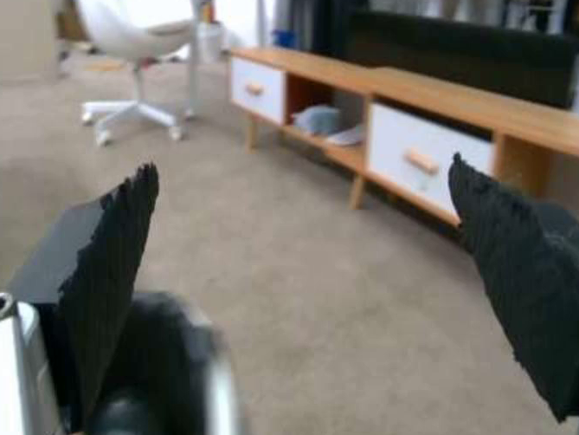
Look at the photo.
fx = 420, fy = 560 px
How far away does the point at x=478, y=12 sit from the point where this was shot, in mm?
Roughly 2841mm.
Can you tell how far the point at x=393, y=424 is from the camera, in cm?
About 88.9cm from the camera.
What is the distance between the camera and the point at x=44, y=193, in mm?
The depth is 1650mm.
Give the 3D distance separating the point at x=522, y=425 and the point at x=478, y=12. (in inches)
Close to 98.3in.
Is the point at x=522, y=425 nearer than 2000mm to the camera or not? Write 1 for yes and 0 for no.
1
